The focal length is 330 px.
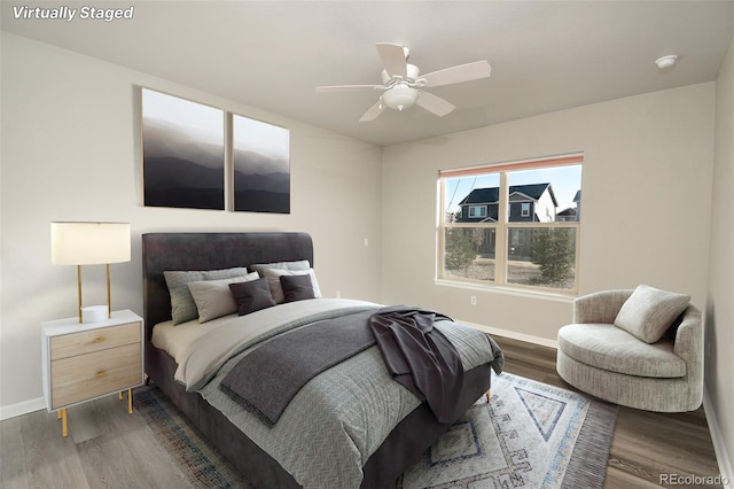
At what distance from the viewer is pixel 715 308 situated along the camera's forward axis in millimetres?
2578

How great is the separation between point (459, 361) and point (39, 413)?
9.87ft

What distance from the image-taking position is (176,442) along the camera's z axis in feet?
6.93

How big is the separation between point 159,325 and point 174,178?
4.30 feet

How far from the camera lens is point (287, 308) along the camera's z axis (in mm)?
2621

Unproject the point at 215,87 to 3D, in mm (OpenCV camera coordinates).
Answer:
(-1430, -1473, 3150)

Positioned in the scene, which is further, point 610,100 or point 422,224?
point 422,224

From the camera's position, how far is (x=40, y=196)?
2432mm

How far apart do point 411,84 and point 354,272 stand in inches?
122

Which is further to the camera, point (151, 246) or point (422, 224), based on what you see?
point (422, 224)

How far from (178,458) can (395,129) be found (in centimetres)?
395

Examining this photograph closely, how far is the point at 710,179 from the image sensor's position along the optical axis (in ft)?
9.77

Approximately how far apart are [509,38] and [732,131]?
158 centimetres

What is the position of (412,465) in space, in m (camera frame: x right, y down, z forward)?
(0.26, 1.28, 1.93)

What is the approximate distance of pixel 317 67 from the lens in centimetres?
271

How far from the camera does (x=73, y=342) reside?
2199 mm

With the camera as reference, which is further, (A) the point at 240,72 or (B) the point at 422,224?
(B) the point at 422,224

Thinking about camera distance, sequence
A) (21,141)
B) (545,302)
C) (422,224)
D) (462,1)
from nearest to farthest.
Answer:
(462,1) < (21,141) < (545,302) < (422,224)

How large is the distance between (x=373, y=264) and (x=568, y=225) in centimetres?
271

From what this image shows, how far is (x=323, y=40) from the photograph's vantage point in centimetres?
235

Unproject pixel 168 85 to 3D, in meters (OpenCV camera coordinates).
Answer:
(-1.80, -1.43, 3.02)

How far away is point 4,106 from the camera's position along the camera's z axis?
2.28 m

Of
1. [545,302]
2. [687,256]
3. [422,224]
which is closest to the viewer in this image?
[687,256]
